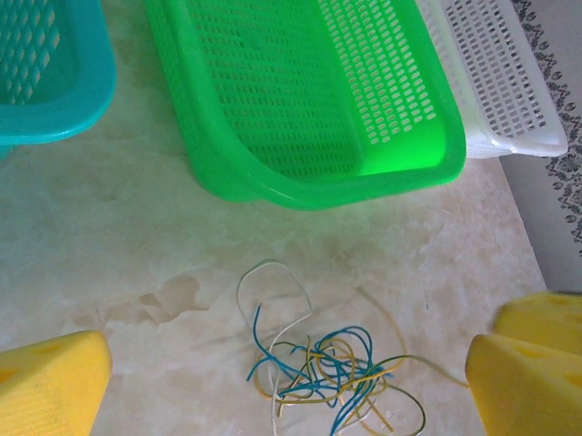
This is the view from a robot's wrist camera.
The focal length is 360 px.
If the photo were rotated 360 degrees, which side would the teal basket at (57, 64) end up on, left or right?
Answer: left
If the image centre were the origin and the x-axis pointed right, would the teal basket at (57, 64)'s x value be positive or negative?
Answer: negative
